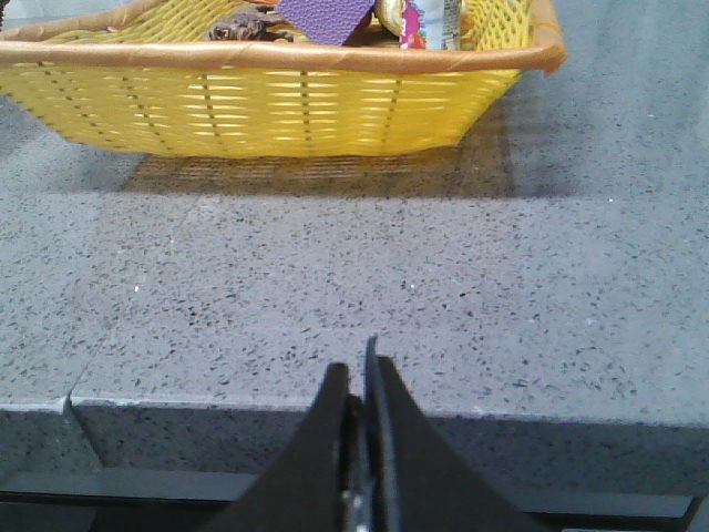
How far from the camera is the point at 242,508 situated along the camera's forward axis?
6.7cm

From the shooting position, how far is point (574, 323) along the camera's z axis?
0.654 feet

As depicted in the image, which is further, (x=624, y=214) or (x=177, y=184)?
(x=177, y=184)

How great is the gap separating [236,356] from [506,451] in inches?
3.83

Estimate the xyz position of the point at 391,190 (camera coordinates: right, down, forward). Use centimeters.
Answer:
(2.1, -3.3, 28.6)

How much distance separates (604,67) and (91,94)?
14.28 inches

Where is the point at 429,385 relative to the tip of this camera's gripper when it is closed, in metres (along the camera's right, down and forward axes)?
(0.023, 0.012, 0.064)

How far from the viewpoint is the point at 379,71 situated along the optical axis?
8.96 inches

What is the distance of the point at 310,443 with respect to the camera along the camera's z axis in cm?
8.2

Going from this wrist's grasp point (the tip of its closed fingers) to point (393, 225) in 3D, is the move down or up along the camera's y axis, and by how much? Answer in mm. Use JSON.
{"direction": "up", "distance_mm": 45}

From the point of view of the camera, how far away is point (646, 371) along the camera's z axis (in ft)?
0.588

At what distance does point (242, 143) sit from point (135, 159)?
0.331ft

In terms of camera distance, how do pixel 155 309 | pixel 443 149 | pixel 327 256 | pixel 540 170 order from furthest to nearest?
pixel 443 149 > pixel 540 170 > pixel 327 256 > pixel 155 309

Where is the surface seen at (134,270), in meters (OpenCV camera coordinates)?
(-0.096, 0.008, 0.244)

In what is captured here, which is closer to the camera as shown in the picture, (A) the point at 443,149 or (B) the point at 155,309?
(B) the point at 155,309

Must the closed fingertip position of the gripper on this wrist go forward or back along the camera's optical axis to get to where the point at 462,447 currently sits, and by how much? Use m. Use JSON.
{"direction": "forward", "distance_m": 0.061}

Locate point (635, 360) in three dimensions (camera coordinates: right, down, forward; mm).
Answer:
(95, 36, 183)

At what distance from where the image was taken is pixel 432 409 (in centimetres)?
17.2

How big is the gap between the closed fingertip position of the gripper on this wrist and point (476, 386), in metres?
0.074

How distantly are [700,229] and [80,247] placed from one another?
28.2 cm

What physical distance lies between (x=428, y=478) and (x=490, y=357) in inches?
4.83

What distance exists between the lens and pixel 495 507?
0.065 m

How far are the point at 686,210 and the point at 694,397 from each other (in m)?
0.115

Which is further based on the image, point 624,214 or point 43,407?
point 624,214

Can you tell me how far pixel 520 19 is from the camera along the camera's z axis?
0.305 meters

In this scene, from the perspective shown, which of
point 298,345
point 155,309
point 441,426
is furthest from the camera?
point 155,309

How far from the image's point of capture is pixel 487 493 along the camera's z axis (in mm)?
68
